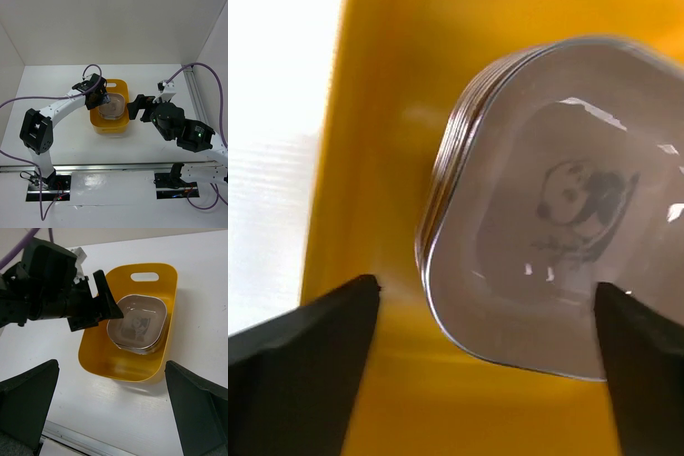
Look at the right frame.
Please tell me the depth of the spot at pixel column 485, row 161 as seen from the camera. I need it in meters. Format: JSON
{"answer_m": 0.19}
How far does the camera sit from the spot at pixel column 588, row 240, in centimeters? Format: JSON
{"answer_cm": 22}
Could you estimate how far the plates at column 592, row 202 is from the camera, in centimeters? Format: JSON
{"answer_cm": 22}
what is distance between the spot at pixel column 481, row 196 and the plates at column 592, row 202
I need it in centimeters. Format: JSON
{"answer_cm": 6}
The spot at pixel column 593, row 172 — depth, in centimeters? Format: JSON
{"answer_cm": 21}
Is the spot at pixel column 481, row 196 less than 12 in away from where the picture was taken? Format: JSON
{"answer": true}
